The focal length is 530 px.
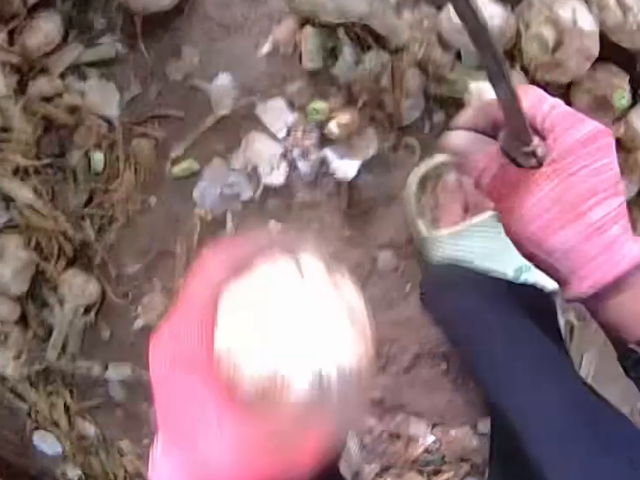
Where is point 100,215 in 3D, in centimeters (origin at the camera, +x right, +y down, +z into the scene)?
(-18.4, -2.1, 41.9)

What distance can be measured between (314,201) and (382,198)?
0.180 feet

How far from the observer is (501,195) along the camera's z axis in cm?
24.5

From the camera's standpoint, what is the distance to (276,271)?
0.19 m

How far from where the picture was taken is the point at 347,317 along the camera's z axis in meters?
0.18

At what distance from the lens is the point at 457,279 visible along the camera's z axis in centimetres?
27.8

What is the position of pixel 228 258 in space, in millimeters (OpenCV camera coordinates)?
(-34, 7, 195)

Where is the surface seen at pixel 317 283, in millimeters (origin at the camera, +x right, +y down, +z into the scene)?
(-1, 15, 187)

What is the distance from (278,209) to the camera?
425 mm

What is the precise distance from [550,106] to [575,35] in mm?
136

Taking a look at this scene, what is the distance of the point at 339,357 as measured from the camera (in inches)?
6.93

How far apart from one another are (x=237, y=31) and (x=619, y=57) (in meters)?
0.30

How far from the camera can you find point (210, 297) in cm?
19.1

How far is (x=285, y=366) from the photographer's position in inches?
6.72

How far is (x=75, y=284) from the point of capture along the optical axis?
41.9cm
